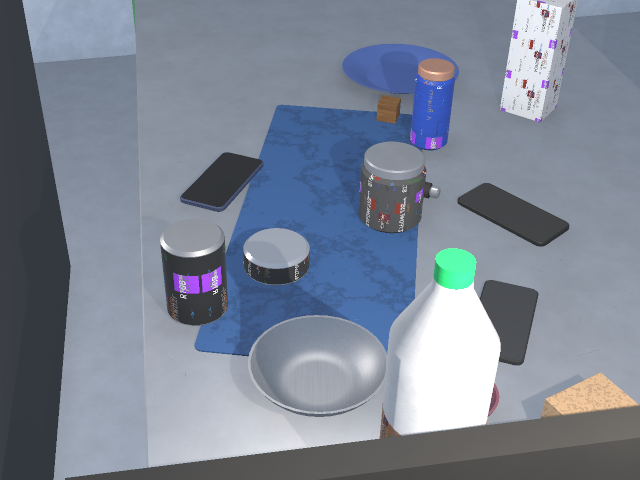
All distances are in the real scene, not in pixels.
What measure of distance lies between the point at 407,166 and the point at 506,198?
0.198 m

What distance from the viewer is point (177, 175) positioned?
4.339 ft

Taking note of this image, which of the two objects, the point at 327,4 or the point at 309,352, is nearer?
the point at 309,352

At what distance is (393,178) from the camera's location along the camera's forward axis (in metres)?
1.154

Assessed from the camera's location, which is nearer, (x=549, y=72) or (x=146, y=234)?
(x=146, y=234)

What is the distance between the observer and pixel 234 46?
67.43 inches

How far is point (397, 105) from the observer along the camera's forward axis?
4.761 feet

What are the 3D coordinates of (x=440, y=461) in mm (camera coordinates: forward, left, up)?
(425, -58, -107)

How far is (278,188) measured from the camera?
51.00 inches

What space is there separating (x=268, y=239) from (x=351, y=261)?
0.375 feet

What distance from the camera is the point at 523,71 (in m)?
1.457

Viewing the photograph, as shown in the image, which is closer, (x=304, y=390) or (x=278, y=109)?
(x=304, y=390)

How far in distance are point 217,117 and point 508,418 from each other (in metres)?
0.765

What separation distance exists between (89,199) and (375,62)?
4.507 ft

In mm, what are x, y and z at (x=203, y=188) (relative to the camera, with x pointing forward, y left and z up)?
(1276, 170, 75)

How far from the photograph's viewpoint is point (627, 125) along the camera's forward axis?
1484mm

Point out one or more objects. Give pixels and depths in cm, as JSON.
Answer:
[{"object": "phone", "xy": [513, 214], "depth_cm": 124.2}, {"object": "jar", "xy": [392, 187], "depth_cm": 115.8}]

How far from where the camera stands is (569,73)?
64.83 inches
